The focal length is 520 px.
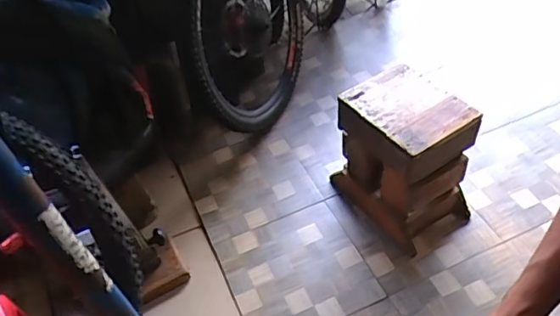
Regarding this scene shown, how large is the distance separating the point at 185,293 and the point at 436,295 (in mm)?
735

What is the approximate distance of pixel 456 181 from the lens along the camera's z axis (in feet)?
4.978

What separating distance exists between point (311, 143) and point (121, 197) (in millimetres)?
725

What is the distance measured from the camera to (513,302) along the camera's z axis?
0.542 metres

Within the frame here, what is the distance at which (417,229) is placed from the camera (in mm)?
1625

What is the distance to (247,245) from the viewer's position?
1.660 meters

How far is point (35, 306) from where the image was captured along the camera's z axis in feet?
5.101

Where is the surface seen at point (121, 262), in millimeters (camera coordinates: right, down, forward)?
(-354, 234, 1164)

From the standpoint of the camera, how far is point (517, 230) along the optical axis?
1593 millimetres

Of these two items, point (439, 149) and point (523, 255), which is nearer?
point (439, 149)

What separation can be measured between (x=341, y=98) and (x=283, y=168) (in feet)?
1.574

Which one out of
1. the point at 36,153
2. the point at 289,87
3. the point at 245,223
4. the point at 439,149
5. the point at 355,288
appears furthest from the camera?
the point at 289,87

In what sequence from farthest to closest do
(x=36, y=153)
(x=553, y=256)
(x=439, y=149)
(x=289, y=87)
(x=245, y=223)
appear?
(x=289, y=87) > (x=245, y=223) > (x=439, y=149) > (x=36, y=153) > (x=553, y=256)

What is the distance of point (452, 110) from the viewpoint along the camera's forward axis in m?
1.387

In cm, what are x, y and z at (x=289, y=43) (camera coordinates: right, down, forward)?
(4.0, -47.0, 214.6)

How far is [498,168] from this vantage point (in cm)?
178.0

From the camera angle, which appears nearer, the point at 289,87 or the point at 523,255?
the point at 523,255

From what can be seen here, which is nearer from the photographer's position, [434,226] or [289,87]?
[434,226]

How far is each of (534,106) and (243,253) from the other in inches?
66.34

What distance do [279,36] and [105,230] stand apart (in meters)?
1.396

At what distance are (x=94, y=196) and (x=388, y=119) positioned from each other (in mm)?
773

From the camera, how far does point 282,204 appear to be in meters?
1.760

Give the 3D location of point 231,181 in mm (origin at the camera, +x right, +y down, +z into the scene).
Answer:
(-172, 82, 1842)
